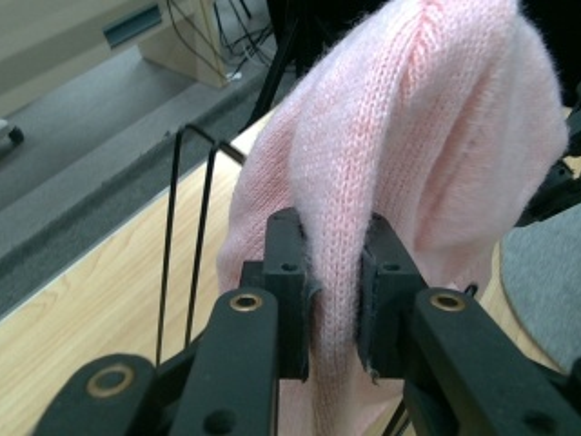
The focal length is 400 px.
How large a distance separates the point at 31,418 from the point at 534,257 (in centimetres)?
41.2

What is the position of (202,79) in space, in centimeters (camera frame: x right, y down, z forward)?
(-37.9, -59.6, 168.1)

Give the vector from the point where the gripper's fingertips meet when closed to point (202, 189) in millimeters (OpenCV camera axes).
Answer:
(-103, -38, 310)

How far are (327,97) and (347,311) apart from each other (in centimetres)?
5.2

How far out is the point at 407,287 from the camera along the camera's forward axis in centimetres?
7.8

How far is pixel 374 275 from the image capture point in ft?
0.263

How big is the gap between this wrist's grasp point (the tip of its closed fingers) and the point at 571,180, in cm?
13.7

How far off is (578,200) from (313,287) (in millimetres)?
158

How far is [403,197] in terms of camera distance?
0.370 feet

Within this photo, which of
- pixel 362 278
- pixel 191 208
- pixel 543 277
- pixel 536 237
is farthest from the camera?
pixel 191 208

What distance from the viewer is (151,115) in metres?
1.555

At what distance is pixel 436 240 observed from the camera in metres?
0.139

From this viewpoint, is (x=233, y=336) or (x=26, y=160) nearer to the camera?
(x=233, y=336)

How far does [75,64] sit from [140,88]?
53.8 cm

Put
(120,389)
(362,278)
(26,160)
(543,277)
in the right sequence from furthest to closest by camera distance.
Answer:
(26,160)
(543,277)
(362,278)
(120,389)

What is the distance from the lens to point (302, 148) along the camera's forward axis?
0.105 metres

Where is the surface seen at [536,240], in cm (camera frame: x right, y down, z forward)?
(20.7, 1.9, 33.4)

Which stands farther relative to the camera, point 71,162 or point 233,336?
point 71,162

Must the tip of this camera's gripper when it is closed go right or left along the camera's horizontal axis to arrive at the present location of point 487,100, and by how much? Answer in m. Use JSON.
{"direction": "right", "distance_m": 0.042}

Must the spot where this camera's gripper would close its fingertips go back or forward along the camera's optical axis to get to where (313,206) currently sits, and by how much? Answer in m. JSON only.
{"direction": "back", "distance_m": 0.020}

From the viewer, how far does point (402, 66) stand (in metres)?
0.089

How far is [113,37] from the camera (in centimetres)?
122.1

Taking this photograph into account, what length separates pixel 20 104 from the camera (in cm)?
110.3

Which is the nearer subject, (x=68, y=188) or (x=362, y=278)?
(x=362, y=278)

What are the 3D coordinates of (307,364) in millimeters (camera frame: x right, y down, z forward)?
(4, 31, 84)

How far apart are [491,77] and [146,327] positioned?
1.024 ft

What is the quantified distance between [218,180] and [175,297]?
0.465 ft
